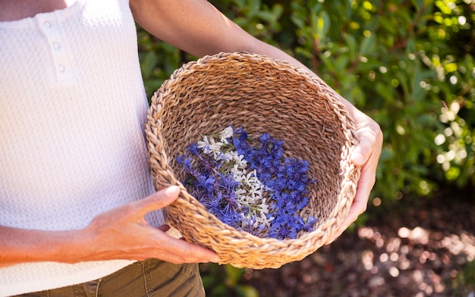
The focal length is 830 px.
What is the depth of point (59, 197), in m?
1.008
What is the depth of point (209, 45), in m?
1.199
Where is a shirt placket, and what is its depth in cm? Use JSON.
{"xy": [56, 45], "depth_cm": 96.0}
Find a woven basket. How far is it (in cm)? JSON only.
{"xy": [256, 114], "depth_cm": 124.3}
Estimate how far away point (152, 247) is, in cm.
99.0
